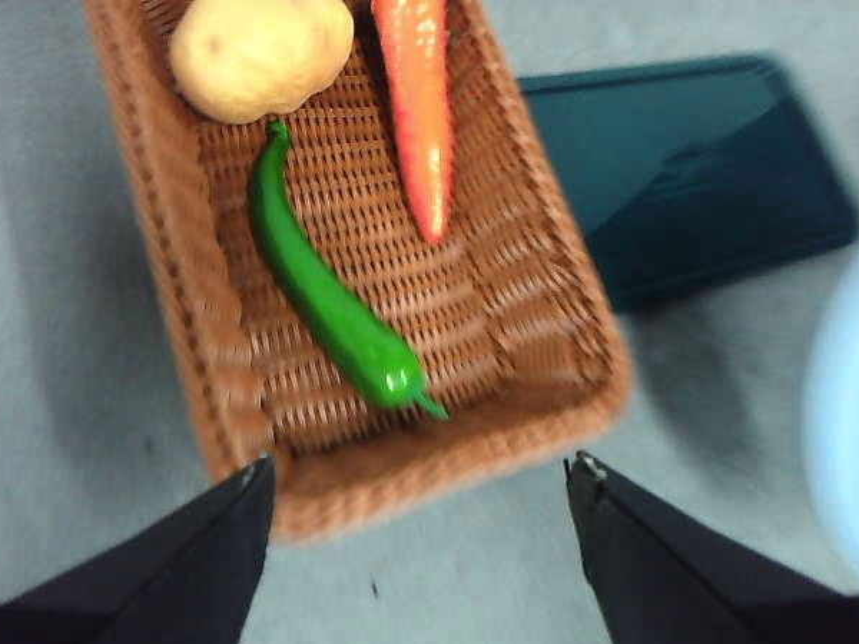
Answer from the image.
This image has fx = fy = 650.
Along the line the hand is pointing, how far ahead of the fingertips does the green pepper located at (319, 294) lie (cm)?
17.4
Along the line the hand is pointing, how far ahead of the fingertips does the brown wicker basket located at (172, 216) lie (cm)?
15.3
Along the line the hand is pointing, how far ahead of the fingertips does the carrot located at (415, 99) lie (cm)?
24.6
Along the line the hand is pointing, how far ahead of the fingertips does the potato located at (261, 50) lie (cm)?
21.6
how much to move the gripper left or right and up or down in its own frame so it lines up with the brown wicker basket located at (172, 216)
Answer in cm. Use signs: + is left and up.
(+10.3, +2.7)
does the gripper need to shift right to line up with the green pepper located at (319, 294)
No.
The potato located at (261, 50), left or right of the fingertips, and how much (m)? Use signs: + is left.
+0.075
